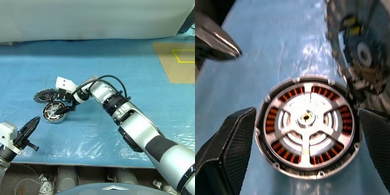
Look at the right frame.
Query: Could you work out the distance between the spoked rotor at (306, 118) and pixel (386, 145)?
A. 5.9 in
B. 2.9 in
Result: B. 2.9 in
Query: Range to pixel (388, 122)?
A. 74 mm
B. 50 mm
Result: A. 74 mm
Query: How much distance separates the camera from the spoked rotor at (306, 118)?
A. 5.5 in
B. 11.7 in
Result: A. 5.5 in
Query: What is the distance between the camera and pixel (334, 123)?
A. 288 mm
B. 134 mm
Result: B. 134 mm
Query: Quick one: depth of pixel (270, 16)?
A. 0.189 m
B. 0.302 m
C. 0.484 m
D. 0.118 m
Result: B. 0.302 m
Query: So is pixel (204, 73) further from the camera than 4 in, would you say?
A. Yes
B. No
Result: A. Yes
